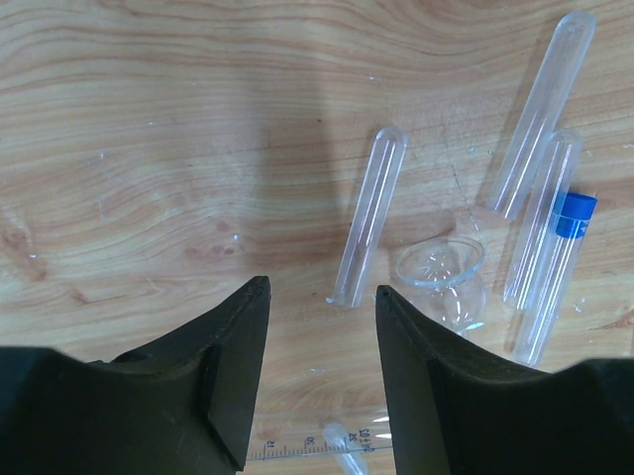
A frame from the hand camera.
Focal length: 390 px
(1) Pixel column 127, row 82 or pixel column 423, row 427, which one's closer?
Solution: pixel column 423, row 427
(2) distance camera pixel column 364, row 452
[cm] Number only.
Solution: 21
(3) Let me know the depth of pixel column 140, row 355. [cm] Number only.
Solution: 7
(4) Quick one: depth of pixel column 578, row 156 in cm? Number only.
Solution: 16
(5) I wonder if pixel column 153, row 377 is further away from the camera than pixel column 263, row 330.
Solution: No
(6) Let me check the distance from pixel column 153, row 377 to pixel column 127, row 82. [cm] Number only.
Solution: 14
